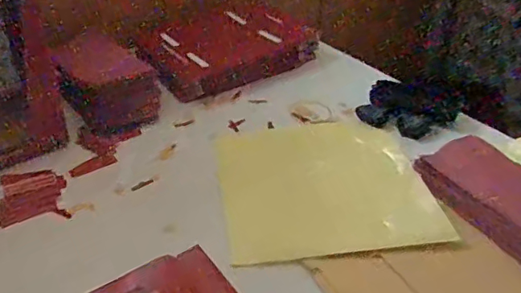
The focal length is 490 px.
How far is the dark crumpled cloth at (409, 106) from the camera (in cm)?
67.8
